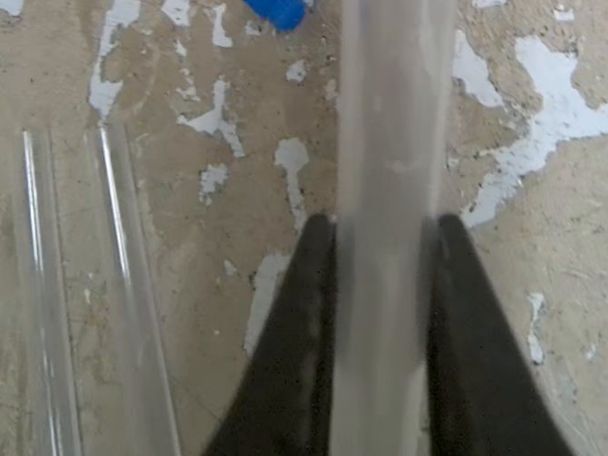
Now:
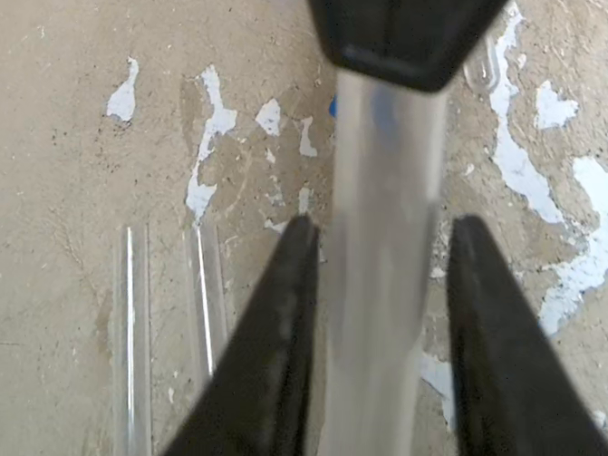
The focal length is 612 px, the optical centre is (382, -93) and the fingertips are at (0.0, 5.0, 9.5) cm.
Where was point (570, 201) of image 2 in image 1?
[510, 84]
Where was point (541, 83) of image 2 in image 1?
out of view
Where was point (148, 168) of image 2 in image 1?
[44, 66]
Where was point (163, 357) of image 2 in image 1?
[76, 259]
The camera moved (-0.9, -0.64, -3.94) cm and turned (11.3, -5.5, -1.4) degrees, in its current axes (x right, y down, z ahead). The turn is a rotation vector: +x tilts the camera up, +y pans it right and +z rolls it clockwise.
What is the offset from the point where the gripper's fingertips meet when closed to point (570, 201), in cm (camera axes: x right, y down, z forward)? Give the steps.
Same point in image 1: (510, 84)
Lens distortion: small, but non-square pixels can throw off triangulation
Depth ≈ 21.4 cm
Right of the camera ≈ 6.6 cm
Down from the camera ≈ 9.6 cm
Offset = (right, down, depth) − fingertips = (6.6, 9.6, 21.4) − (0.0, 5.0, 9.5) = (6.6, 4.6, 11.9) cm
Would the fingertips close on that exact spot? no
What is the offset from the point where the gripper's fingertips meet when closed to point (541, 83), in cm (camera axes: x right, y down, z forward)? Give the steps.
Same point in image 1: out of view, so can't triangulate
Depth ≈ 23.1 cm
Right of the camera ≈ 6.0 cm
Down from the camera ≈ 6.2 cm
Offset = (right, down, depth) − fingertips = (6.0, 6.2, 23.1) − (0.0, 5.0, 9.5) = (6.0, 1.2, 13.6) cm
Would the fingertips close on that exact spot? no
